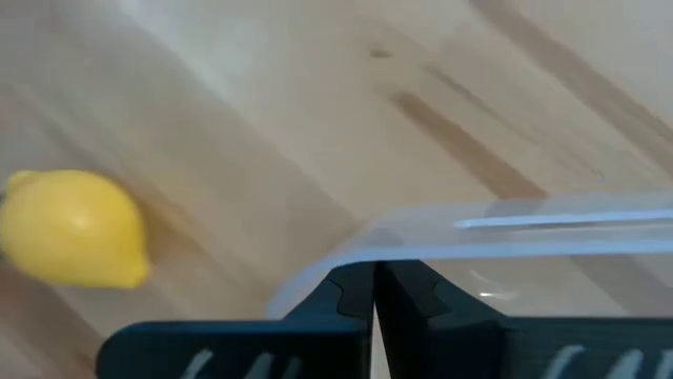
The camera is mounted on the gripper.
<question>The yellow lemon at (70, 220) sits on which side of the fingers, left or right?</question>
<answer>Left.</answer>
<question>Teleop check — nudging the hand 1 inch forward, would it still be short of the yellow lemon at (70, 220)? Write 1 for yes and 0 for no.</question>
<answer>0</answer>
